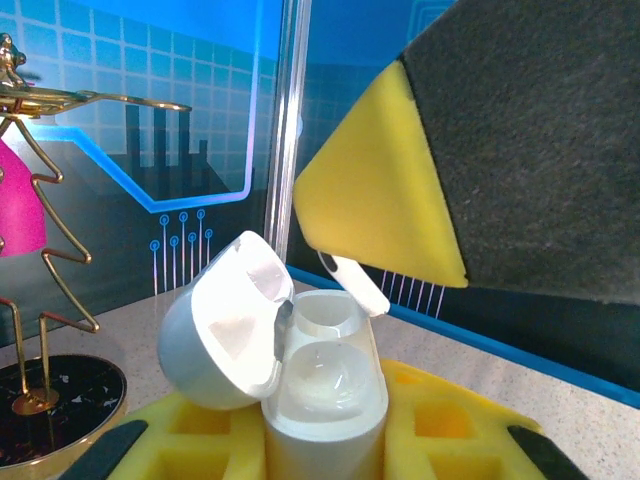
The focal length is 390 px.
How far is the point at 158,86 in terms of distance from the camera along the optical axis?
0.556 meters

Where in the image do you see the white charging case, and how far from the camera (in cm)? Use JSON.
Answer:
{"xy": [325, 391], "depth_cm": 6.4}

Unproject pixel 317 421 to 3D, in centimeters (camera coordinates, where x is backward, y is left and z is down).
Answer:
(-6.0, 0.0, 2.8)

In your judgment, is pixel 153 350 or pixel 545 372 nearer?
pixel 153 350

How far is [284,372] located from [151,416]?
2.3 centimetres

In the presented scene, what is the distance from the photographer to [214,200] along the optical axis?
69.7 cm

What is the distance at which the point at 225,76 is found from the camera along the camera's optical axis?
64.6 cm

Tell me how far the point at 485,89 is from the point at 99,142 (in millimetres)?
564

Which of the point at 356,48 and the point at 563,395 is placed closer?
the point at 563,395

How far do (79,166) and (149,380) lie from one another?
0.284 m

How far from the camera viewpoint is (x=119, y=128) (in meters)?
0.526

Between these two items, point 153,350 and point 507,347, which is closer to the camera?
point 153,350

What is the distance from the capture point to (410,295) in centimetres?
71.4

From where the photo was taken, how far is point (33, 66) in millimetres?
429

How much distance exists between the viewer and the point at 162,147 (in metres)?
0.587

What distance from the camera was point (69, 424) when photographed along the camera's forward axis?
0.345 meters

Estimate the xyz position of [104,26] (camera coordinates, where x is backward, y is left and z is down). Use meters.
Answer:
(-0.477, 0.267, -0.264)

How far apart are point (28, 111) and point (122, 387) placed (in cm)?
27.1
